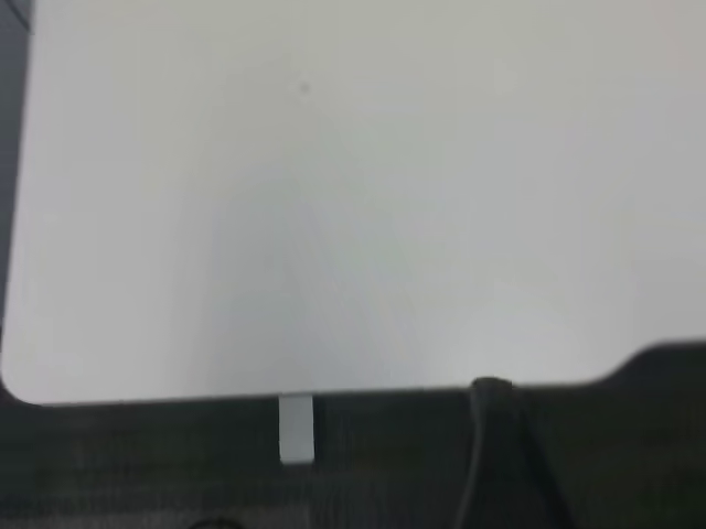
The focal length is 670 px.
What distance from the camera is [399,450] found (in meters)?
1.371

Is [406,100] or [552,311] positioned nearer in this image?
[552,311]

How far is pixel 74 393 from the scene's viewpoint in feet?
1.565

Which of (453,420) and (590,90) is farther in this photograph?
(453,420)

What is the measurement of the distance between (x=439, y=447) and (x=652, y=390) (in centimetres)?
44.8

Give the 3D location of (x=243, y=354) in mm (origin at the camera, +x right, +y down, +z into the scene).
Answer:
(-83, 58, 481)

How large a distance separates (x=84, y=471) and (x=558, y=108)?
4.026 ft

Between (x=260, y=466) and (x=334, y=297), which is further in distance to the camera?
(x=260, y=466)

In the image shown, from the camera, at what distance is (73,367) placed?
483 millimetres

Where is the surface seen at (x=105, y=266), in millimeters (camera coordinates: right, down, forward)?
(-190, -5, 506)

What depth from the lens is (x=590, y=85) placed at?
0.537 meters

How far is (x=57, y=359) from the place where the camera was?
0.485m

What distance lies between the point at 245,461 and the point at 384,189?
997 millimetres

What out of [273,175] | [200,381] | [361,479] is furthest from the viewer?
[361,479]

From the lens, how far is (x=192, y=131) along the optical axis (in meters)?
0.538

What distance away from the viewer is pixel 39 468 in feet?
4.537

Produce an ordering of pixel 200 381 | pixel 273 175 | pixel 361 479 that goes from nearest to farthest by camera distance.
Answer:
pixel 200 381 < pixel 273 175 < pixel 361 479

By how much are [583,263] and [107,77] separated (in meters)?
0.403

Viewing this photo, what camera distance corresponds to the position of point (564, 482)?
1.347 meters

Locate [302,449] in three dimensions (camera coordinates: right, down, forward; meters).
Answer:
(-0.115, 0.354, 1.354)

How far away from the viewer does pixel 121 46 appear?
56.4 cm

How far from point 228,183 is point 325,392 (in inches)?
7.05

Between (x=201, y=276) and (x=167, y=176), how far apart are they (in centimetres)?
8.7
